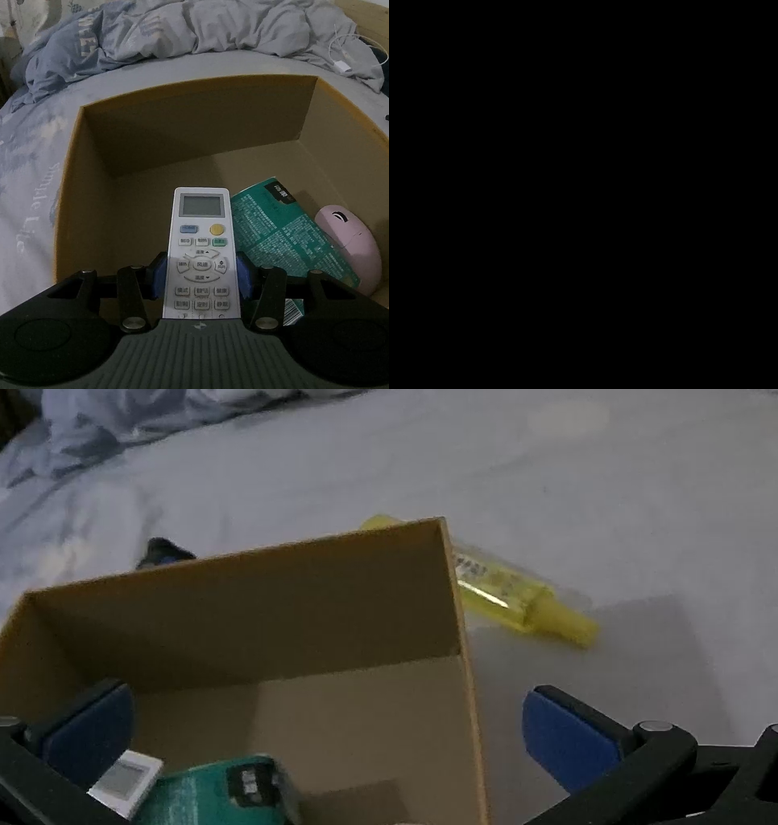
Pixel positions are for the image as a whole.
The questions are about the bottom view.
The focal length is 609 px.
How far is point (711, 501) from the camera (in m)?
0.46
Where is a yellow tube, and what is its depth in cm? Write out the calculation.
Location: (521, 604)
Endpoints: (506, 625), (531, 577)
Span in the image = sqrt((531 - 506)**2 + (625 - 577)**2) = 54 px
Actual span ~ 3.8 cm
Depth = focal length * actual span / span in the image = 609 * 3.8 / 54 = 42.9 cm
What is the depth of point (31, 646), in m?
0.38
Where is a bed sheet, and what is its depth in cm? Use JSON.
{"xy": [617, 504], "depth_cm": 50.0}
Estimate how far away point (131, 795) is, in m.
0.29
